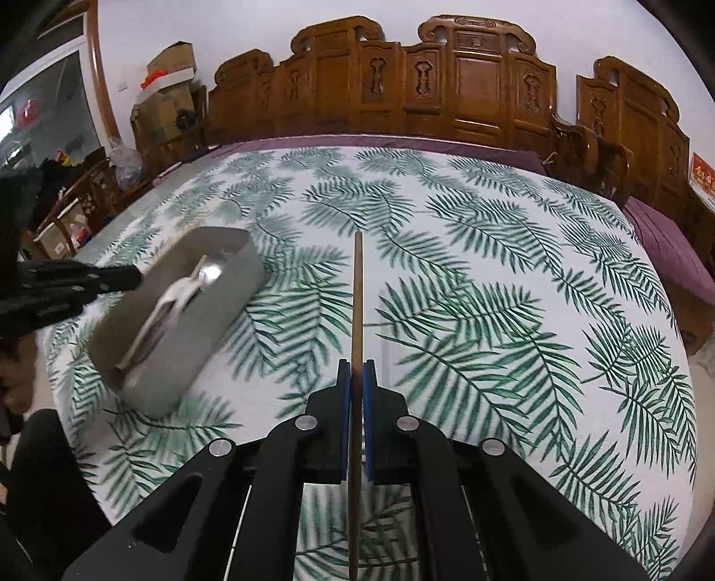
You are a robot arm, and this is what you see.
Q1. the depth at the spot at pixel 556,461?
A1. About 5.3 inches.

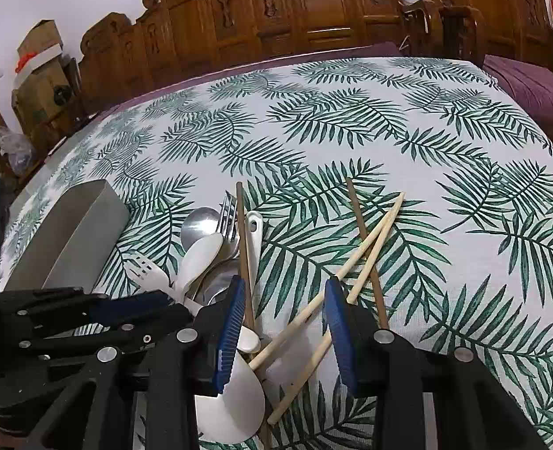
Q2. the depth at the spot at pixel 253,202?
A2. About 10.3 inches.

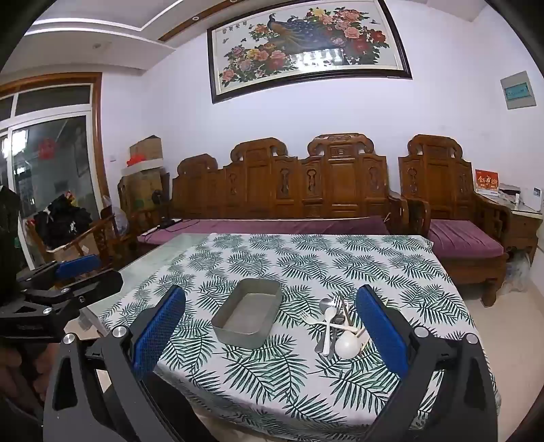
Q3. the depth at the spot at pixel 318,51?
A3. About 49.0 inches.

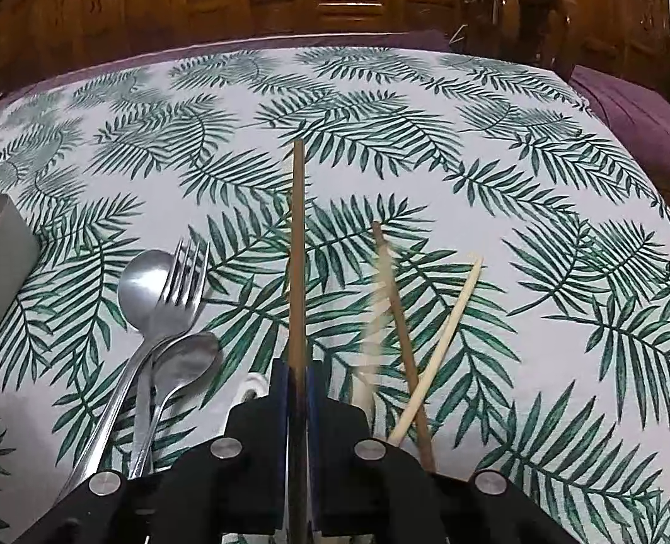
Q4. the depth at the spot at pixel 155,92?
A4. About 18.0 inches.

